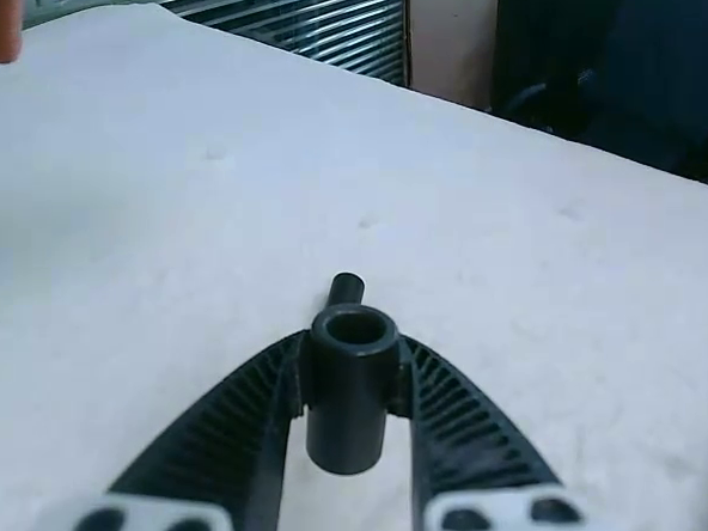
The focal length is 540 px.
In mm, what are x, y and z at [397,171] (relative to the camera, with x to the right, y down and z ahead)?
(33, -71, 404)

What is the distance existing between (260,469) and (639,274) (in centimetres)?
29.3

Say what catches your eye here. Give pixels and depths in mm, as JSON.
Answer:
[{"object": "sleeve", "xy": [354, 392], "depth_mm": 121}]

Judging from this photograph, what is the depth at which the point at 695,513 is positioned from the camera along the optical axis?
0.675 feet

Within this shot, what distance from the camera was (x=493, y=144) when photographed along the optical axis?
17.40 inches

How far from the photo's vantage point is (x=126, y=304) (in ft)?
0.952

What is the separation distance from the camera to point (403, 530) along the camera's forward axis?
0.657ft

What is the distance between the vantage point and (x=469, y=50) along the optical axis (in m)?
1.317

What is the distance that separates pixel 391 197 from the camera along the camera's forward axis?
377mm

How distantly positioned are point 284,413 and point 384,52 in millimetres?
1095

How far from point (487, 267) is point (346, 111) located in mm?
232

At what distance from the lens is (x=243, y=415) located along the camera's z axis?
10.1 centimetres

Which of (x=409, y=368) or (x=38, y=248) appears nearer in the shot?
(x=409, y=368)

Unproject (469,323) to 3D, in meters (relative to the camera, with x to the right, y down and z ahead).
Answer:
(0.061, 0.031, 0.283)

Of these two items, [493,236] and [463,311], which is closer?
[463,311]

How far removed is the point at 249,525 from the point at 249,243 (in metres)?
0.263

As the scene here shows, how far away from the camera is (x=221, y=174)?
39.6 cm

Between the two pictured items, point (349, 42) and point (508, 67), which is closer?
point (349, 42)
